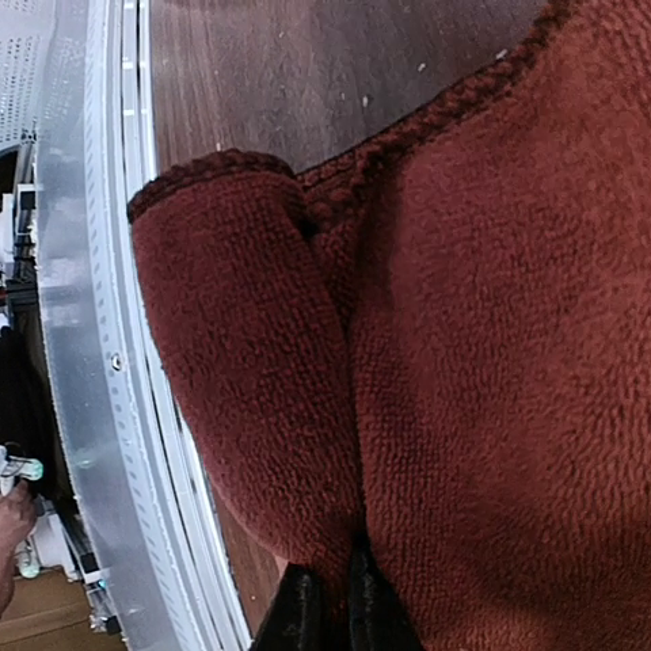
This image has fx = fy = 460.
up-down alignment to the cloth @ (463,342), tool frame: Up by 54 millimetres
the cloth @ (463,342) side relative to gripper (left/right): Right
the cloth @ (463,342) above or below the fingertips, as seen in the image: Above
